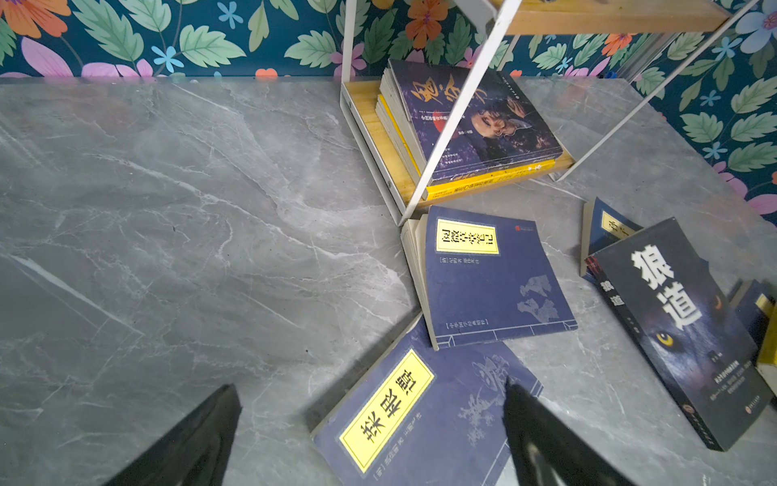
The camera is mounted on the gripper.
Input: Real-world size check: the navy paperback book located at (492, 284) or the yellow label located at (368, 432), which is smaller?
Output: The yellow label
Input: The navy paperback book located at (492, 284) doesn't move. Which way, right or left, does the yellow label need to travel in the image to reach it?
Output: Right
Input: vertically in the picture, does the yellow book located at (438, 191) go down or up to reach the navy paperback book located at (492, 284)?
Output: Down
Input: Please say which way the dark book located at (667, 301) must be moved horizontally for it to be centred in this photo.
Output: Left
